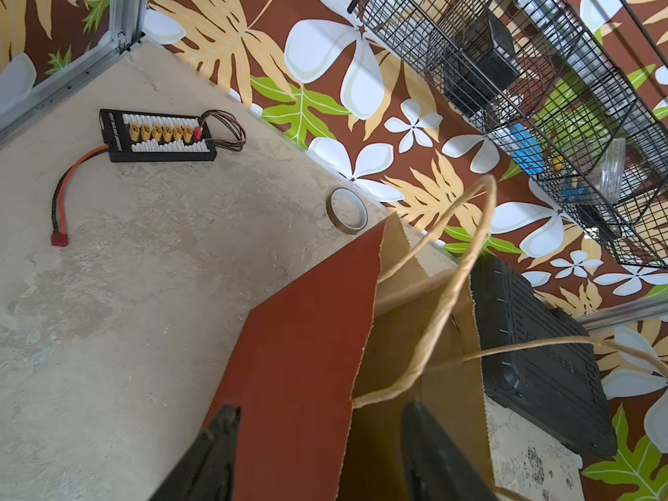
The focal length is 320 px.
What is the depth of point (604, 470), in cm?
70.9
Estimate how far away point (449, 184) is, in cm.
65.5
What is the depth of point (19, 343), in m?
0.30
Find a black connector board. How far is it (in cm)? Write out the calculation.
Position in the image: (139, 135)
Endpoints: (157, 113), (157, 161)
Span in the image = 161 - 113 = 48 px
Actual span ≈ 7.0 cm
Depth = focal length * actual span / span in the image = 320 * 7.0 / 48 = 46.7 cm
